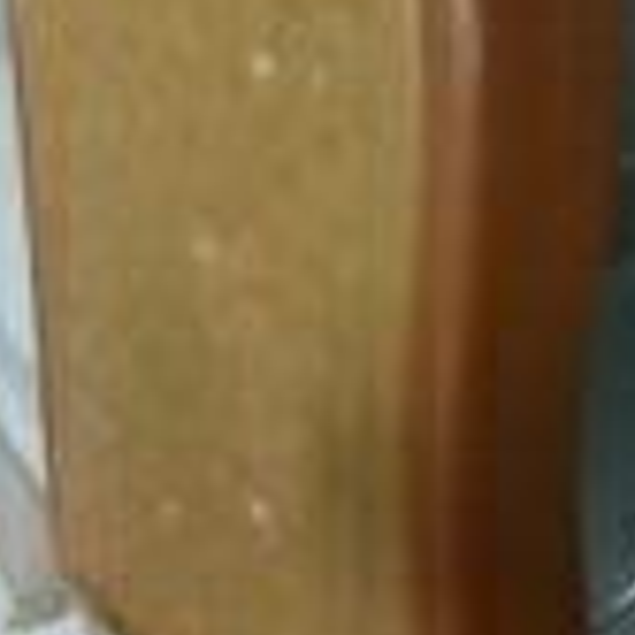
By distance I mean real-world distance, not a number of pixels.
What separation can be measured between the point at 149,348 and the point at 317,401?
0.095 ft

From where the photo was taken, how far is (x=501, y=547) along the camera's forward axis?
0.071 meters

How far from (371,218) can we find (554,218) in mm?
12

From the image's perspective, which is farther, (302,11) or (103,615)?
(103,615)

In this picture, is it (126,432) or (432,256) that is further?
(126,432)

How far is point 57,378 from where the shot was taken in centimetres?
13.1

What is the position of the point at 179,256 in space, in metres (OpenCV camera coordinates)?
(-0.011, -0.005, 0.097)

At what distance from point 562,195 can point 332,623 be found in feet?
0.118

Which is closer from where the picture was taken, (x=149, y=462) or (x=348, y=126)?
(x=348, y=126)

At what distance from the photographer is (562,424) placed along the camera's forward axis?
71 mm

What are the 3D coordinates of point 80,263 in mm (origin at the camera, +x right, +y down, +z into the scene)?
(-24, -5, 119)

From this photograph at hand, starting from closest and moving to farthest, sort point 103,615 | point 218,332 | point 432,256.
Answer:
point 432,256, point 218,332, point 103,615

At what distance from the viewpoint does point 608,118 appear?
67mm

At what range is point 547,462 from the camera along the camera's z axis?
71 mm

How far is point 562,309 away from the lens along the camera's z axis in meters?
0.068

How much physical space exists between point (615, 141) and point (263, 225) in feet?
0.089

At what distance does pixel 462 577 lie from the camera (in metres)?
0.071

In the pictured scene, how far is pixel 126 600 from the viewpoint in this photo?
120 millimetres

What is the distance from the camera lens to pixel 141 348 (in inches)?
4.21

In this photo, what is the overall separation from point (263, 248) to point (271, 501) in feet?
0.064

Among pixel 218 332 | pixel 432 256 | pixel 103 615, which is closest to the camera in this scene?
pixel 432 256

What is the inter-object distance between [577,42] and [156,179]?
4.4 cm

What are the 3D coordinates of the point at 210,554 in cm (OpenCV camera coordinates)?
(-0.9, 2.0, 10.0)
